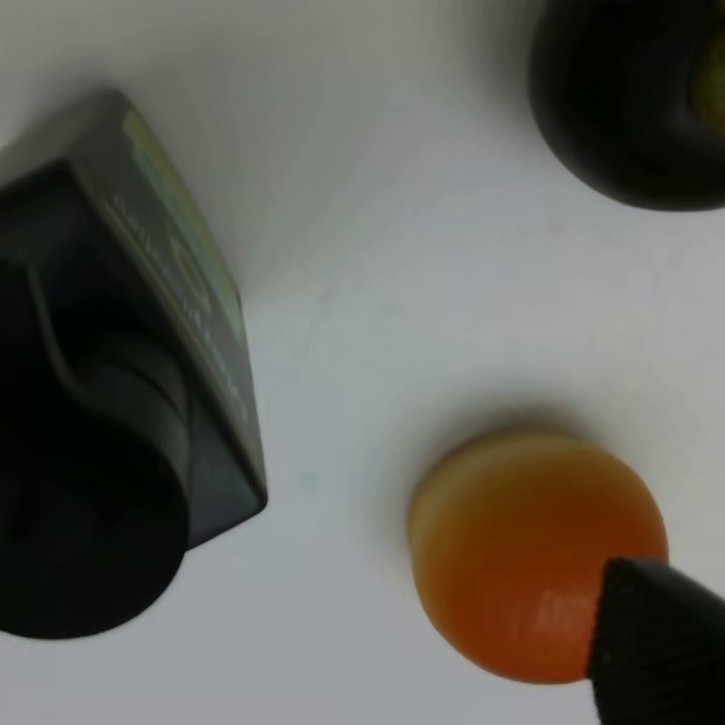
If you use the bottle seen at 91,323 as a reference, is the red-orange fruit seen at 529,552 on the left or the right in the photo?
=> right
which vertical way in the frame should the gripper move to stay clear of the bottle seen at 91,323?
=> down
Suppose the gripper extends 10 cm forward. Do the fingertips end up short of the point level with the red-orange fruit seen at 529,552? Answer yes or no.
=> no
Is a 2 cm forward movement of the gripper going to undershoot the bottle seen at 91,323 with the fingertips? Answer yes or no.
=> yes
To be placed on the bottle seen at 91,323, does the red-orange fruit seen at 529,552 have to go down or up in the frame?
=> up
